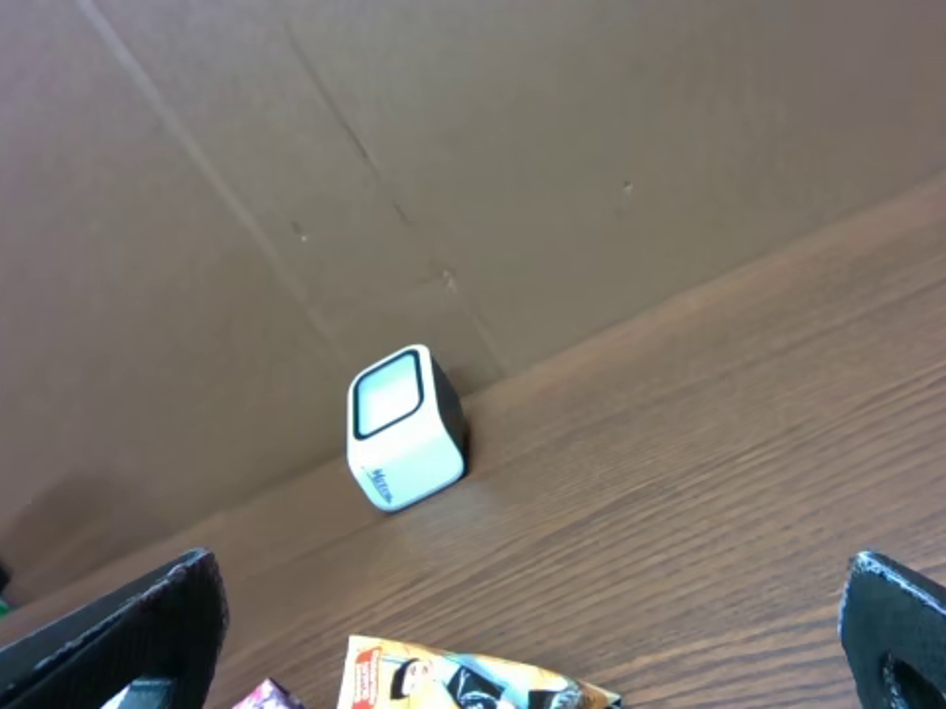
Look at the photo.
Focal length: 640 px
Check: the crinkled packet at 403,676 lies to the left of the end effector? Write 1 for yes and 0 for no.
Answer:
1
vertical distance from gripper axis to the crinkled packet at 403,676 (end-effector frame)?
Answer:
Down: 0.18 meters
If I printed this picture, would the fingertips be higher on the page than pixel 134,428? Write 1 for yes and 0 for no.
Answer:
0
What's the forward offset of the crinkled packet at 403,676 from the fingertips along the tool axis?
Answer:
0.13 meters
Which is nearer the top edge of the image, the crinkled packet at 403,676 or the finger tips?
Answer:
The finger tips
